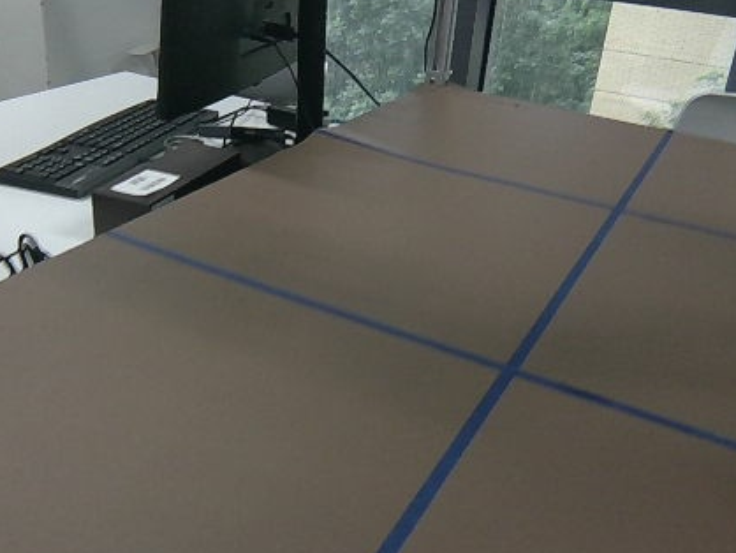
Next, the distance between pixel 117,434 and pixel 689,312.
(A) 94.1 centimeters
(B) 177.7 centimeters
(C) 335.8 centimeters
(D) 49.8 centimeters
(D)
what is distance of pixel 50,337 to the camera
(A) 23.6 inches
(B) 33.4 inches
(A)
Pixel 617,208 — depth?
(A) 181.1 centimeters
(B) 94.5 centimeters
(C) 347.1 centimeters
(B)
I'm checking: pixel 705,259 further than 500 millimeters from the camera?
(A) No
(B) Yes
(B)
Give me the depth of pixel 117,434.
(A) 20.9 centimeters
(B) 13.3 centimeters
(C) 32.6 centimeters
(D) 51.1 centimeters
(D)
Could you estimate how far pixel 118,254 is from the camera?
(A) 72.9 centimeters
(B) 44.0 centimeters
(A)
